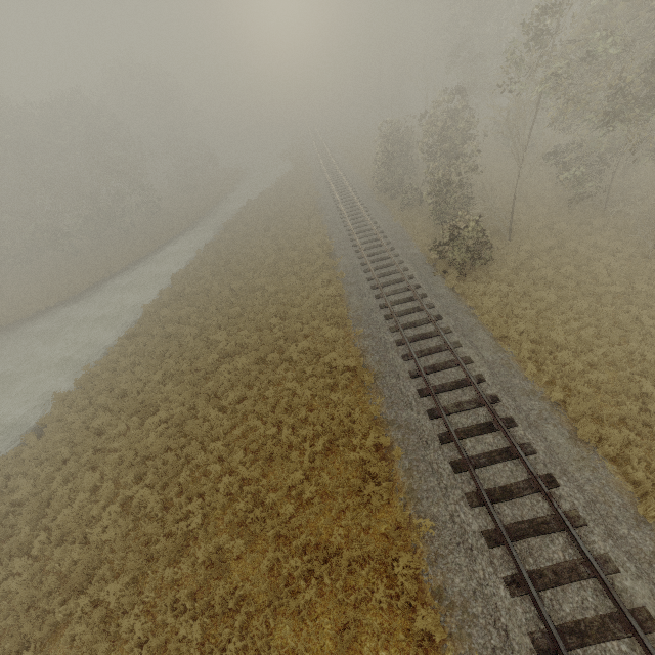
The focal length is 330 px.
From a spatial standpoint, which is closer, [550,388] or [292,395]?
[550,388]

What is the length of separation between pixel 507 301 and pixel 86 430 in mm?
21518

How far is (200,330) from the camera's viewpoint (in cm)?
2033

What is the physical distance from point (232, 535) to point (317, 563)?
128 inches

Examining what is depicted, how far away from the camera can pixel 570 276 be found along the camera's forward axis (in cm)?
1623

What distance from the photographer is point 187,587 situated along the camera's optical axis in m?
9.45

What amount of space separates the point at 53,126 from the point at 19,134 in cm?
323

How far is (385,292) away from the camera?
18.0 metres

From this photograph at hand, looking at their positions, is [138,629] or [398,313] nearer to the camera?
[138,629]

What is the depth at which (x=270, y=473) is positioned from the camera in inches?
475

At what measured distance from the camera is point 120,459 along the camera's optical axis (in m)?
14.2

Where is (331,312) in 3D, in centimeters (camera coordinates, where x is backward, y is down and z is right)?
(-1805, -82, 20)

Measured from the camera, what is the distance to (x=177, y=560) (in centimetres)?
1048

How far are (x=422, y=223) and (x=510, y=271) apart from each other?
8.63 meters

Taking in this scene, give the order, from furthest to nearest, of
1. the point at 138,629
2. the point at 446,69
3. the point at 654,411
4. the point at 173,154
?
the point at 173,154 → the point at 446,69 → the point at 654,411 → the point at 138,629

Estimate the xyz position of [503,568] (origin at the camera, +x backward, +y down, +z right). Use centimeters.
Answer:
(-793, 584, 425)

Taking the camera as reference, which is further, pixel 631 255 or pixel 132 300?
pixel 132 300

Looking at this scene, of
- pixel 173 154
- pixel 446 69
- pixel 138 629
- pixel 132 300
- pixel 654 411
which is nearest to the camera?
pixel 138 629

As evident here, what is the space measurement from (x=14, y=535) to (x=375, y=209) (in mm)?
28886
